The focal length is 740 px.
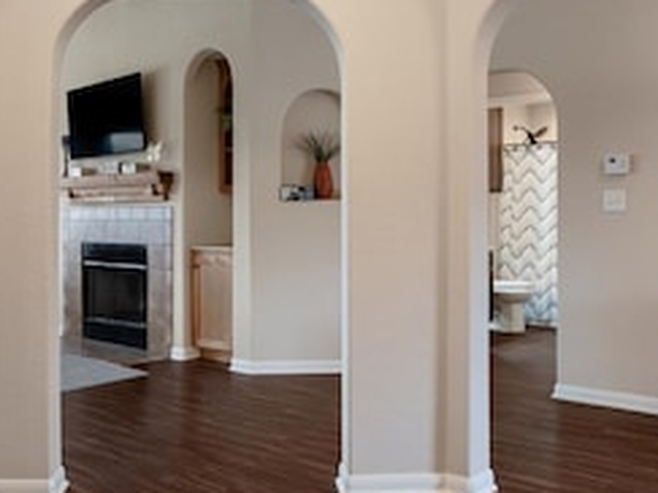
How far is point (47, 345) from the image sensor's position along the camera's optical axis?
3.13 meters

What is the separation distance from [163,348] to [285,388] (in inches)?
65.1

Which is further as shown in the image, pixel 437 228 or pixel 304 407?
pixel 304 407

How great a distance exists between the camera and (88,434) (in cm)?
411

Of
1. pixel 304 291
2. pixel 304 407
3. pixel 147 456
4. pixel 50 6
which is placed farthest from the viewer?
pixel 304 291

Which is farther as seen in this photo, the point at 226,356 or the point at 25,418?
the point at 226,356

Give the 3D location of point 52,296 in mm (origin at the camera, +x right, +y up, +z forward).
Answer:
(-1230, -215, 3171)

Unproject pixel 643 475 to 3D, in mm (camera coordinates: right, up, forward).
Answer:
(1478, -1080, 3760)

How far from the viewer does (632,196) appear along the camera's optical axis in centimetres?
493

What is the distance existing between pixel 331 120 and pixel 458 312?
3.15 metres

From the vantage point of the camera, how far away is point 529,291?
799cm

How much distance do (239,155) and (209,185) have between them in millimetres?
810

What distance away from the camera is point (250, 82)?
19.2ft

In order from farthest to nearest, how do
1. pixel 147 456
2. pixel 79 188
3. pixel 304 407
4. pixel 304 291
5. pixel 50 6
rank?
pixel 79 188 → pixel 304 291 → pixel 304 407 → pixel 147 456 → pixel 50 6

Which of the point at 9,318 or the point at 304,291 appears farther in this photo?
the point at 304,291

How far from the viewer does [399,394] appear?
337 cm

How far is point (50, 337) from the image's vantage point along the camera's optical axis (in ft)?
10.3

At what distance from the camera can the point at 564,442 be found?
13.9ft

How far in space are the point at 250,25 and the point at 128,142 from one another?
5.79ft

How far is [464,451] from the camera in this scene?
3.35m

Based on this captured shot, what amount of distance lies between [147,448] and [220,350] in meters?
2.34

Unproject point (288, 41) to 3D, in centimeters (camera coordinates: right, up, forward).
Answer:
(-35, 166, 582)

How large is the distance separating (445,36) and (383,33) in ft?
0.92
